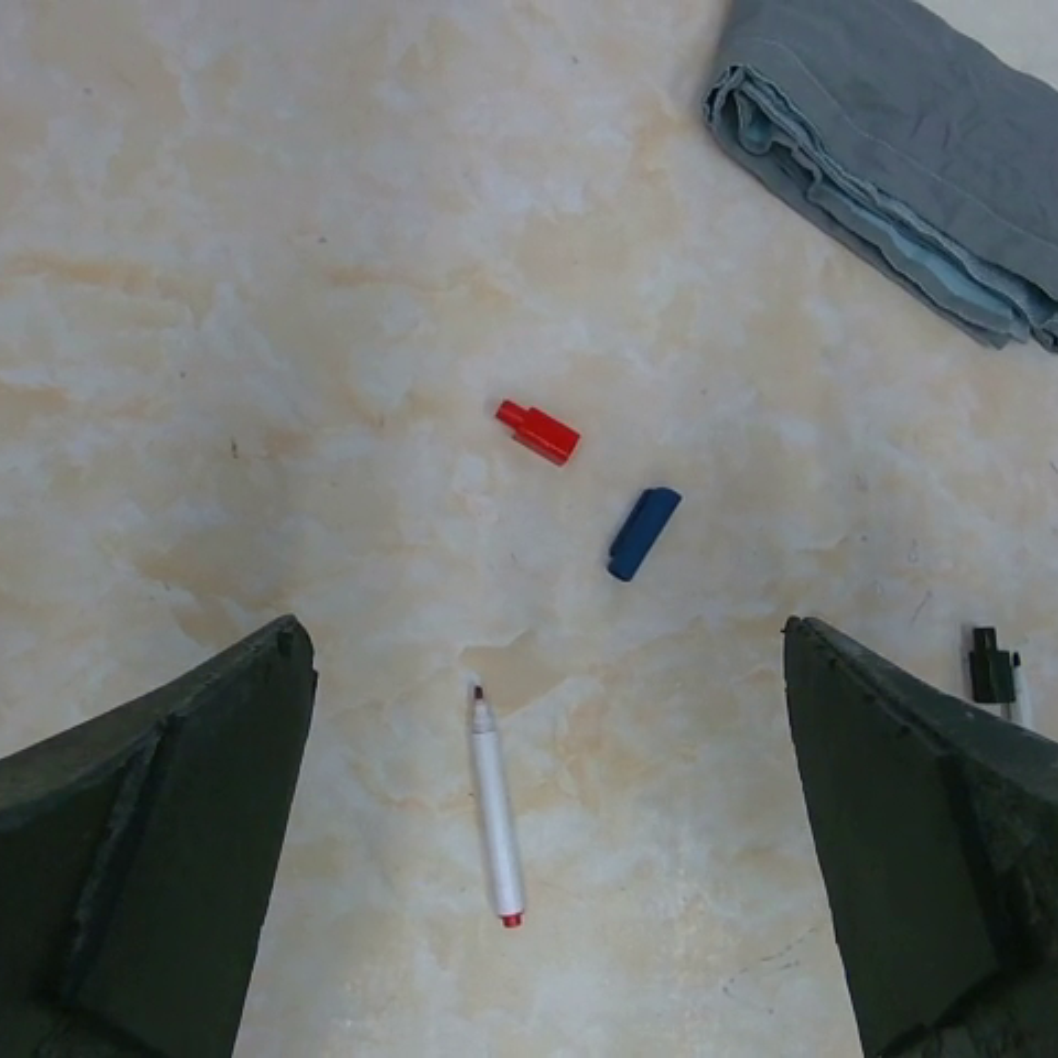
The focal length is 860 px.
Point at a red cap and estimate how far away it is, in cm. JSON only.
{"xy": [538, 430], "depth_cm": 34.1}
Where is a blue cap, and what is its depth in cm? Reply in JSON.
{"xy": [642, 532], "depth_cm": 34.7}
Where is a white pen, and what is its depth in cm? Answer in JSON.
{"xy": [494, 816], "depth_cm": 31.9}
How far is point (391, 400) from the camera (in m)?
0.340
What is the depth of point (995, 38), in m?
0.398
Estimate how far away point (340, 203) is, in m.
0.347
